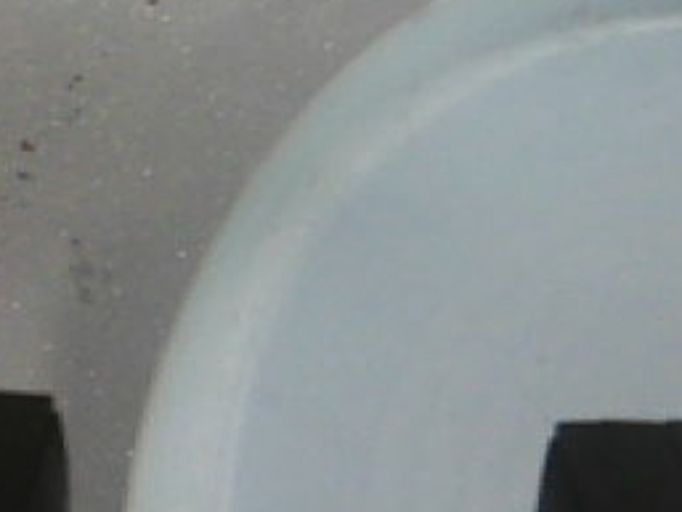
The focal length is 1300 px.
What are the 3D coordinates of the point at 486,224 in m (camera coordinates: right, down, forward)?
(0.023, -0.005, 0.207)

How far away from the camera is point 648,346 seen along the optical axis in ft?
0.691

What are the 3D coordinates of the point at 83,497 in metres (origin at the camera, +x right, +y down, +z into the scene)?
(-0.039, 0.036, 0.197)

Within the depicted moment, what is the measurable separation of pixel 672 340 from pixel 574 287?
0.060 feet

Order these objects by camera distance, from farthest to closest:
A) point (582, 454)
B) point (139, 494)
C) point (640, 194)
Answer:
point (640, 194), point (139, 494), point (582, 454)

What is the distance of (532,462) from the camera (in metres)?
0.207

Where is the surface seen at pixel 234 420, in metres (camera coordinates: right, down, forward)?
(-0.016, 0.025, 0.199)

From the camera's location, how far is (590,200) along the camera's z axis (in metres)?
0.210

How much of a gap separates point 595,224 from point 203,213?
63mm

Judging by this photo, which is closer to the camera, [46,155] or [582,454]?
[582,454]

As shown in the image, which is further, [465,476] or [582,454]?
[465,476]

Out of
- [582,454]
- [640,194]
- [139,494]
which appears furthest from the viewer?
[640,194]

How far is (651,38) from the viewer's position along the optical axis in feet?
0.696

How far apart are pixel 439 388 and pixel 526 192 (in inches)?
1.35

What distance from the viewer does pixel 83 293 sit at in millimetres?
199

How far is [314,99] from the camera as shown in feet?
0.651

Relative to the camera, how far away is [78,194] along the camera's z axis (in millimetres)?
200

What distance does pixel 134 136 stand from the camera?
201 millimetres

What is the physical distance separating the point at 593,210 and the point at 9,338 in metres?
0.094

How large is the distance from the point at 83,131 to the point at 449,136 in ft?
0.189

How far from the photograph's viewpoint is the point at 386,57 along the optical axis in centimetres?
19.8

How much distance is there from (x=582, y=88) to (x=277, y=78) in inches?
1.95

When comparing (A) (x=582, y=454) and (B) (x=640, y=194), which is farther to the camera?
(B) (x=640, y=194)
